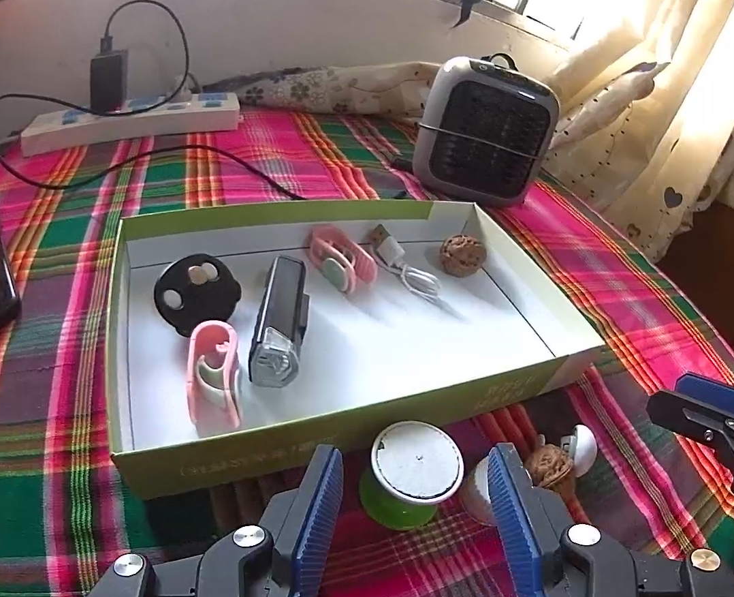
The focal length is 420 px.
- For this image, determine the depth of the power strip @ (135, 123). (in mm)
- 363 millimeters
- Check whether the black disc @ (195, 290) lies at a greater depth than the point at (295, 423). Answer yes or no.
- yes
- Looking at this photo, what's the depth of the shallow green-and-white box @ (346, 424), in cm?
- 14.7 centimeters
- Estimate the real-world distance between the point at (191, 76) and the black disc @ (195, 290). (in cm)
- 39.4 centimeters
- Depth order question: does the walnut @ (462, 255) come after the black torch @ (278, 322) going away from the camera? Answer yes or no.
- yes
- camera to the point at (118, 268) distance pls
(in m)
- 0.181 meters
